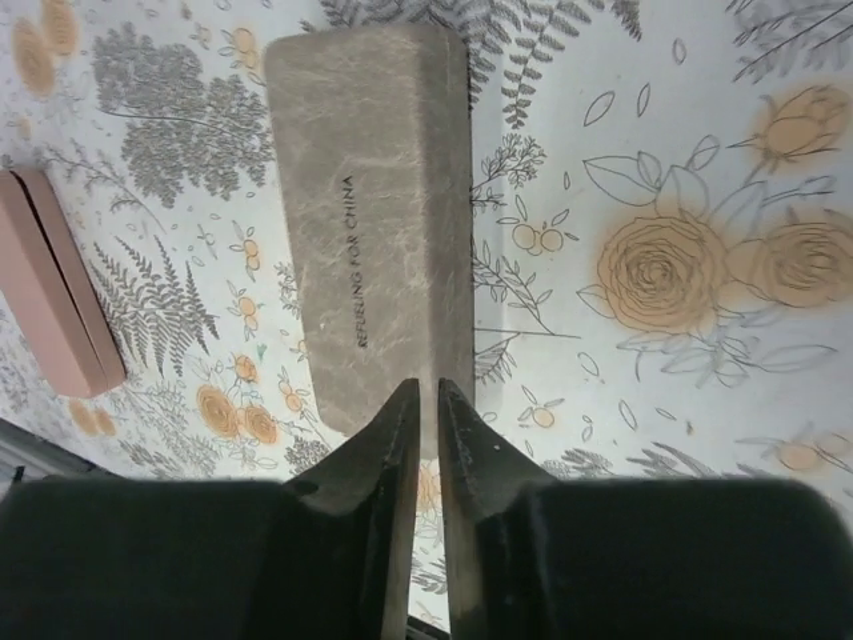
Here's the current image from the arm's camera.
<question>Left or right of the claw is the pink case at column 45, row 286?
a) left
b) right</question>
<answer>a</answer>
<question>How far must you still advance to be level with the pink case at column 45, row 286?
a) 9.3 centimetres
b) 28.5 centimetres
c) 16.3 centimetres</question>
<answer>c</answer>
